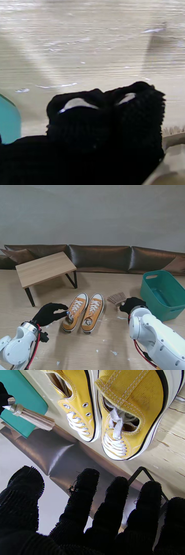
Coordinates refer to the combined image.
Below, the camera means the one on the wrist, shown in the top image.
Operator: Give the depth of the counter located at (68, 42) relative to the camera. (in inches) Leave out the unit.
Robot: 7.2
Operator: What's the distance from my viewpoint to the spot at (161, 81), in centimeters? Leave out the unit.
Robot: 25.5
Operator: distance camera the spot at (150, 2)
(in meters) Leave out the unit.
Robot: 0.156
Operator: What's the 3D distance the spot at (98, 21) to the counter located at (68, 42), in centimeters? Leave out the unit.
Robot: 3.1
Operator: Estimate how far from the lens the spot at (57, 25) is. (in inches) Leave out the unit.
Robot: 6.5
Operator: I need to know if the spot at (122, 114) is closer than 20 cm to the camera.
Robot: yes
